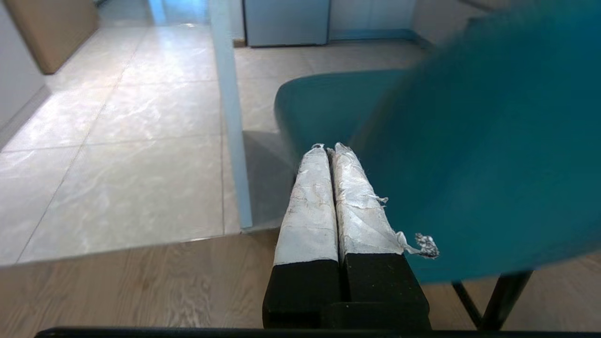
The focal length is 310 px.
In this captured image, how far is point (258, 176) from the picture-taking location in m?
1.303

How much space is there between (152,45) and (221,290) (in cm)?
225.5

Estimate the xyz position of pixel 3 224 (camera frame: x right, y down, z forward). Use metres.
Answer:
(-1.044, 0.182, 1.060)

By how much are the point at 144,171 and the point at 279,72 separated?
3.938 ft

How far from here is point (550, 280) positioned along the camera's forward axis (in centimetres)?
98.5

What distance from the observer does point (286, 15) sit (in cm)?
234.4

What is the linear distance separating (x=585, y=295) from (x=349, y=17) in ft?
7.821

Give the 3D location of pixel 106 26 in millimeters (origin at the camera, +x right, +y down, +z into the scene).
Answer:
(-1745, -1311, 2718)

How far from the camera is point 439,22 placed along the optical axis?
90.63 inches

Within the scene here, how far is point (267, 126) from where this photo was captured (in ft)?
5.242

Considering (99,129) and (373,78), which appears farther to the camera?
(99,129)

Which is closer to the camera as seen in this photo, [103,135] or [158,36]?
[103,135]

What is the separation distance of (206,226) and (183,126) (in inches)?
27.34

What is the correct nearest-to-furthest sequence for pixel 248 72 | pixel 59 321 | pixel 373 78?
pixel 373 78
pixel 59 321
pixel 248 72

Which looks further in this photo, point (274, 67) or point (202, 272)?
point (274, 67)

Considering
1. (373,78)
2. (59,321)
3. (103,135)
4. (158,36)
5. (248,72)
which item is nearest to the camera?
(373,78)

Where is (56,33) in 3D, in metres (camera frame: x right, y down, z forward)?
(-1.648, -0.937, 2.035)

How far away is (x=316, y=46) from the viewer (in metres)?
2.532

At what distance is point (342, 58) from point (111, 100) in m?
1.611

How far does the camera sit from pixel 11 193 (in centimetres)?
116.8

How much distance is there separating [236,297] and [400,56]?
225.0 centimetres

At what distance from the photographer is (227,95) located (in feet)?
2.411

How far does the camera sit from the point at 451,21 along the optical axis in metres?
2.178
